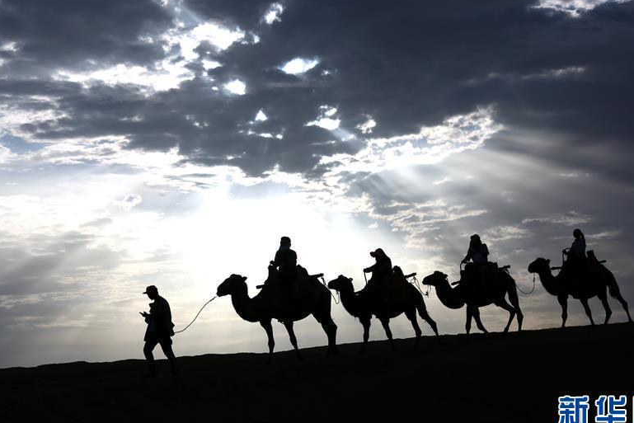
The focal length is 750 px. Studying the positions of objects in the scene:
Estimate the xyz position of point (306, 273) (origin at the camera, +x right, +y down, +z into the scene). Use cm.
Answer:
(-30, 175, 2107)

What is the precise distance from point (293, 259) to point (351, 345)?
1058 centimetres

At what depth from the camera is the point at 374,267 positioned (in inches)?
857

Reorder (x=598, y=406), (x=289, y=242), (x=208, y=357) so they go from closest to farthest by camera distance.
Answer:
(x=598, y=406) → (x=289, y=242) → (x=208, y=357)

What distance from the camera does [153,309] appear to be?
17.9 m

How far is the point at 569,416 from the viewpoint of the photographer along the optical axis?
12.6 meters

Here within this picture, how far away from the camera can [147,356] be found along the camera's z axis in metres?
18.2

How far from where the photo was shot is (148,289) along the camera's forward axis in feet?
59.6

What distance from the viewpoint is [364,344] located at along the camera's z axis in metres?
21.6

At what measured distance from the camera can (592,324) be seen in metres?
24.0

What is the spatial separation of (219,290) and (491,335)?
845 centimetres

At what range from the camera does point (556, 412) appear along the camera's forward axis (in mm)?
12801

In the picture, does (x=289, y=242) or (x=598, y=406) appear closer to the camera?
(x=598, y=406)

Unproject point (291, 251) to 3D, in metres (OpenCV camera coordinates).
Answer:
(-0.70, 1.11, 20.43)

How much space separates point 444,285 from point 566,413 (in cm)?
1121

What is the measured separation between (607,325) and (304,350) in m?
11.7

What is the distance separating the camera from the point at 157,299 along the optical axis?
18.0m

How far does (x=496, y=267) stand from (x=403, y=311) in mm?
3092

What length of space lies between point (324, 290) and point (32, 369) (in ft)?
36.8

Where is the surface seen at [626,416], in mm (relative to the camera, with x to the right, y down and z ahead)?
(5209, 3452, 12513)

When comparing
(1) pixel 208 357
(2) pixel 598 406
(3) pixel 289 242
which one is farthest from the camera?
(1) pixel 208 357
